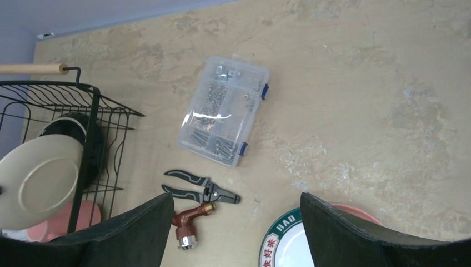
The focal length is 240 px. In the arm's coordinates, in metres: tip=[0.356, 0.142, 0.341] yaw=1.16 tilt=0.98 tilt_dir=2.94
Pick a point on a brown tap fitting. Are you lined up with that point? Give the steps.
Brown tap fitting: pixel (182, 219)
Spot straight below the gripper: (288, 191)
Offset right in the picture ~ -0.208 m
Offset up in the picture ~ -0.053 m
Picture right, in the arm's axes = (cos(yaw), sin(yaw)) = (cos(1.16), sin(1.16)) = (0.399, 0.917)
Picture up, in the arm's axes = (-sin(yaw), cos(yaw)) = (-0.917, 0.399)
Move = offset right * picture right + offset up * picture up = -0.208 * (0.399, 0.917) + (-0.053) * (-0.917, 0.399) = (-0.034, -0.212) m
Target = tip + move = (0.356, 0.142) + (-0.034, -0.212) = (0.322, -0.070) m
Distance to move = sqrt((-0.034)**2 + (-0.212)**2) = 0.215 m
Lined up (within 0.02 m)? 0.215 >= 0.02, so no
